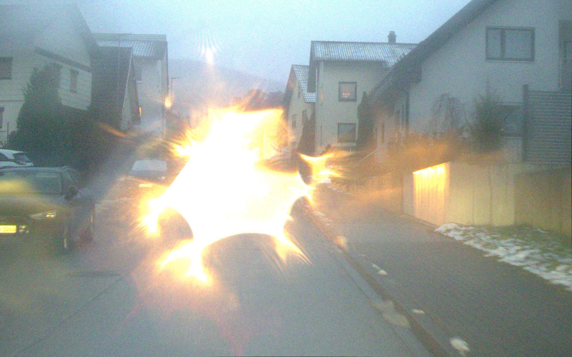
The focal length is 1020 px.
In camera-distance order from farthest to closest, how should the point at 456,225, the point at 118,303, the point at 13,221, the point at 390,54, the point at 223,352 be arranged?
the point at 390,54 > the point at 456,225 > the point at 13,221 > the point at 118,303 > the point at 223,352

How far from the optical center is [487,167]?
20604 mm

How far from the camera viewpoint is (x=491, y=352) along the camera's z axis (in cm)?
752

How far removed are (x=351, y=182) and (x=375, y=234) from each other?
2477cm

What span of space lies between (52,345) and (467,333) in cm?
338

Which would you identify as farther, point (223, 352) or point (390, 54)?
point (390, 54)

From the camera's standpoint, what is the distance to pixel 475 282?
11.6 metres

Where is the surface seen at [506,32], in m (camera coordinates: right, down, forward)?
(8.28, -5.28, 38.00)

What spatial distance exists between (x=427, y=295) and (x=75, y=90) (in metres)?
43.7

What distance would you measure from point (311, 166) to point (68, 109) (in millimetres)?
29176

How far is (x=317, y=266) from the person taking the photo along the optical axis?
14.4m

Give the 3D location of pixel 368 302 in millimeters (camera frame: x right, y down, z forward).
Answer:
(897, 1345, 10829)

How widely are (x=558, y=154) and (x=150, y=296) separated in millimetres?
11953

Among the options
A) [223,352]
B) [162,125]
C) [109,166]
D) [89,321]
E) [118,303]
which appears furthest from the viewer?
[162,125]

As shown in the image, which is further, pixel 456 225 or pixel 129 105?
pixel 129 105

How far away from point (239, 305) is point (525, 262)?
4.98 meters

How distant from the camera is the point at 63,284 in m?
12.4

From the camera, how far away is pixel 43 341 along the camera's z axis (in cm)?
833

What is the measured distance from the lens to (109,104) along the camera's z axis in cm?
5270

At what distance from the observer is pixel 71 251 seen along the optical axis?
16.0 m

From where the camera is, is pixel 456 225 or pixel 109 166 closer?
pixel 456 225

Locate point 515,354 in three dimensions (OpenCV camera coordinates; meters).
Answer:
(1.68, 1.30, 7.43)

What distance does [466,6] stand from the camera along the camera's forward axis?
122 ft
